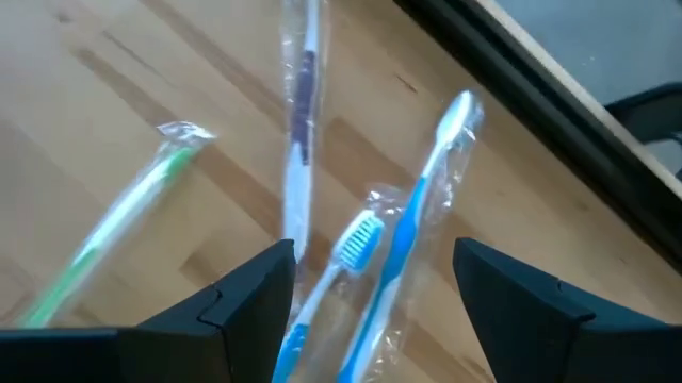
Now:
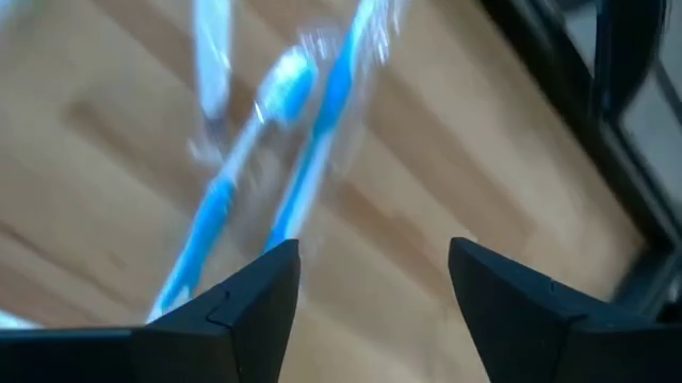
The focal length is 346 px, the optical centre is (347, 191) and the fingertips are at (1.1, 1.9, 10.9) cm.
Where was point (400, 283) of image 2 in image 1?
out of view
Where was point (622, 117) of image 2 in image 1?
out of view
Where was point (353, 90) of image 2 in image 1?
[418, 235]
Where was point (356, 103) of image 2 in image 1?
[421, 245]
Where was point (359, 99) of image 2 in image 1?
[424, 242]
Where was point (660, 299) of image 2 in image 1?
out of view
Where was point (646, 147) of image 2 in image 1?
out of view
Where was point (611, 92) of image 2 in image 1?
out of view
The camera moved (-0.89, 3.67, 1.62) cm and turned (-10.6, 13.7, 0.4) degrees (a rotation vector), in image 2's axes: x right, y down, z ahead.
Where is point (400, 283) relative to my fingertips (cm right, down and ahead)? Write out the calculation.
Match in image 1: out of view, so can't triangulate
Estimated depth ≈ 17.9 cm
Right of the camera = (x − centre x) × depth ÷ focal length = (400 − 347) × 17.9 ÷ 346 = 2.7 cm
Down from the camera = (y − centre y) × depth ÷ focal length = (283 − 191) × 17.9 ÷ 346 = 4.8 cm
Offset = (right, down, depth) − fingertips = (2.7, 4.8, 17.9) − (1.1, 1.9, 10.9) = (1.6, 2.9, 7.0) cm
Would the fingertips close on that exact spot? no
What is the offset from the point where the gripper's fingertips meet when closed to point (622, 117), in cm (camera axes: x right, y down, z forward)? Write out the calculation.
Match in image 1: out of view, so can't triangulate
Estimated depth ≈ 19.4 cm
Right of the camera ≈ 15.6 cm
Down from the camera ≈ -4.2 cm
Offset = (right, down, depth) − fingertips = (15.6, -4.2, 19.4) − (1.1, 1.9, 10.9) = (14.5, -6.1, 8.5) cm
Would the fingertips close on that exact spot? no
